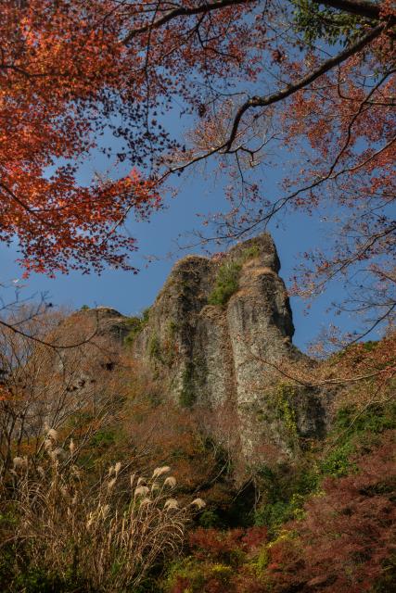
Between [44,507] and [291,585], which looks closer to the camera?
[44,507]

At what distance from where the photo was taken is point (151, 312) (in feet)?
77.9

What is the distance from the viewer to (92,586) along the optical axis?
511 centimetres

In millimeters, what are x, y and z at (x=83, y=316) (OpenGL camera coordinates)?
(-5026, -879, -19969)

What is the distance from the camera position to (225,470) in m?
15.2

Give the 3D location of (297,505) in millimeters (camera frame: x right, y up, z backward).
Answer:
(2761, -5818, -12609)

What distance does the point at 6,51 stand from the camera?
459cm

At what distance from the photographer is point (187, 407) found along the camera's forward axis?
18.3 m

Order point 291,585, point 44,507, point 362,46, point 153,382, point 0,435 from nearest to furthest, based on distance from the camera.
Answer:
point 362,46 → point 44,507 → point 291,585 → point 0,435 → point 153,382

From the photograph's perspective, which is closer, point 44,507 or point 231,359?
point 44,507

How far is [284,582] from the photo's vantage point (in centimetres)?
780

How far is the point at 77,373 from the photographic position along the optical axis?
526 inches

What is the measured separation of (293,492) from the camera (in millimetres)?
13562

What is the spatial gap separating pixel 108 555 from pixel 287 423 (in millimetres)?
11765

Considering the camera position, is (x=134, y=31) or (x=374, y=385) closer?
(x=134, y=31)

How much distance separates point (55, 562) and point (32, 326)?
870cm

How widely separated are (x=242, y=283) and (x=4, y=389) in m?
15.8

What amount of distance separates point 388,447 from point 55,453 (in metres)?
6.03

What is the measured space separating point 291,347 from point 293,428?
12.1ft

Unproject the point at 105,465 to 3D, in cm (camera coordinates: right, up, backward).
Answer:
(-237, -432, -1158)

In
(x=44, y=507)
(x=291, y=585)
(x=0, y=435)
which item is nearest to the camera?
(x=44, y=507)

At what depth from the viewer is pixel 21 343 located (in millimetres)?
12906

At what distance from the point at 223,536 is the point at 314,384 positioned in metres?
7.08
